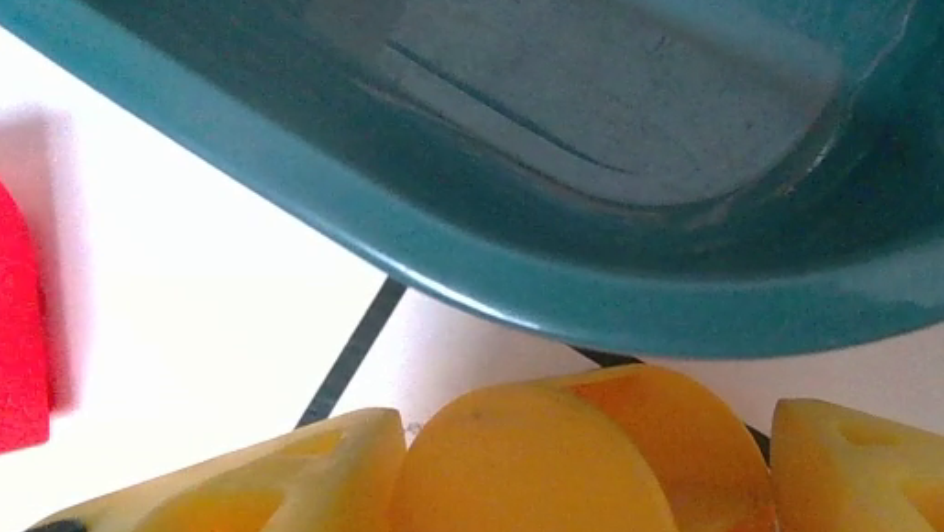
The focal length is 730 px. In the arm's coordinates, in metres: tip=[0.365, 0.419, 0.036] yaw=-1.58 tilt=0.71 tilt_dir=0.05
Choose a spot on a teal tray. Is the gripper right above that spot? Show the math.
Teal tray: pixel (589, 298)
Where the gripper would land: (585, 444)
Error right in the picture ≈ 0.003 m
Error up in the picture ≈ 0.015 m
Picture right, in the arm's axes = (cos(yaw), sin(yaw)) = (cos(-1.58), sin(-1.58)) = (-0.009, -1.000)
Picture up, in the arm's axes = (-sin(yaw), cos(yaw)) = (1.000, -0.009)
Move = error right × picture right + error up × picture up = 0.003 × (-0.009, -1.000) + 0.015 × (1.000, -0.009) = (0.015, -0.003) m
Goal = tip + move = (0.365, 0.419) + (0.015, -0.003) = (0.380, 0.416) m
Length of the move = √(0.015² + (-0.003)²) = 0.015 m
Lined up (within 0.02 m)? 0.015 < 0.02, so yes
